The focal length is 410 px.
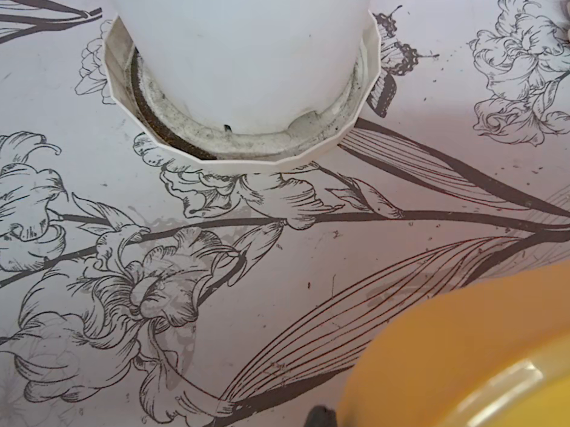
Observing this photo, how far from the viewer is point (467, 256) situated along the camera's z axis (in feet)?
0.712

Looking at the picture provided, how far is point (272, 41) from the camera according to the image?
0.178 meters

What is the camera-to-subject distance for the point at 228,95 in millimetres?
211

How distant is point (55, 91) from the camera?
0.270 meters

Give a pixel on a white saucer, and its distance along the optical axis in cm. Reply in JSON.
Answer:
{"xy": [245, 152], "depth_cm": 24.2}

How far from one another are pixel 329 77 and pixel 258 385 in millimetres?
152

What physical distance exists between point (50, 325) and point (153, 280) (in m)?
0.048

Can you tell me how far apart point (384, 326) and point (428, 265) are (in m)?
0.040

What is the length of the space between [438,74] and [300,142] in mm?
110

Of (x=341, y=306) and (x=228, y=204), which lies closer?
(x=341, y=306)

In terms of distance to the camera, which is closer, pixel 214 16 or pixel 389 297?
pixel 214 16

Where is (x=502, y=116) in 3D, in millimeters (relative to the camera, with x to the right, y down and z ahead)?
(145, -61, 249)

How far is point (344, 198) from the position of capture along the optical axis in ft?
0.768

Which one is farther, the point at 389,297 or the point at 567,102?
the point at 567,102

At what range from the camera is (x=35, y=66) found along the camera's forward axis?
0.277 meters

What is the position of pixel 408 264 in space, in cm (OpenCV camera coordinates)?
(6.9, 2.6, 21.7)

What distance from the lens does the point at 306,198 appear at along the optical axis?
0.235 metres

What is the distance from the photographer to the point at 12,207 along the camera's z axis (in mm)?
242
